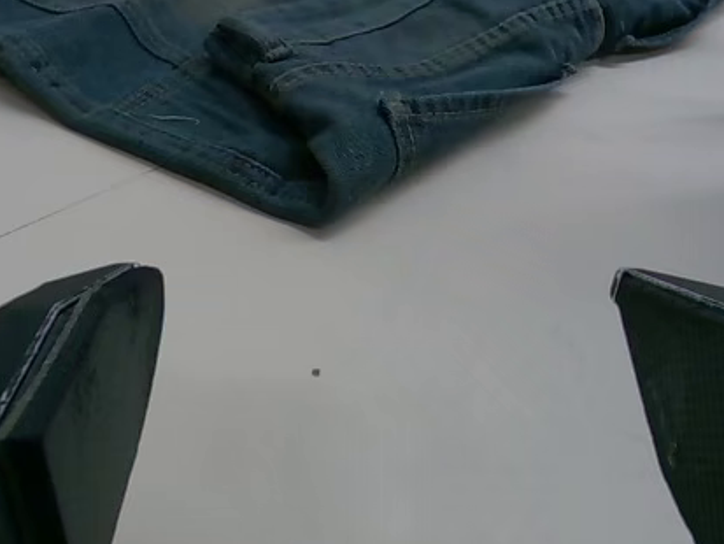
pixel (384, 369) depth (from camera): 21.7 centimetres.
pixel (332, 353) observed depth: 22.0 centimetres.
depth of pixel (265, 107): 30.4 centimetres.
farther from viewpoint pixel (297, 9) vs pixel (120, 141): Pixel (297, 9).
